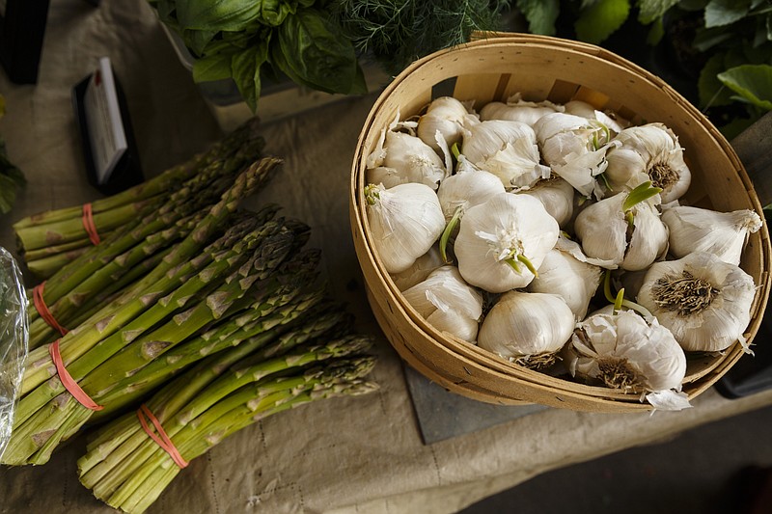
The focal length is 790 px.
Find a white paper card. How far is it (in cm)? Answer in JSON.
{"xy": [104, 121], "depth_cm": 55.3}
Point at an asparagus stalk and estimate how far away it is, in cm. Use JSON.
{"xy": [159, 311], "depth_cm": 46.2}
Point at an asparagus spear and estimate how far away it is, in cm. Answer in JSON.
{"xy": [151, 281], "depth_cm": 47.9}
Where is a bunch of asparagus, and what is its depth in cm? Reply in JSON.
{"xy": [223, 404], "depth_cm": 48.8}
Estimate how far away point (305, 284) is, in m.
0.491
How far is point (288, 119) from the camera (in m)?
0.615
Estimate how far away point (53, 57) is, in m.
0.624
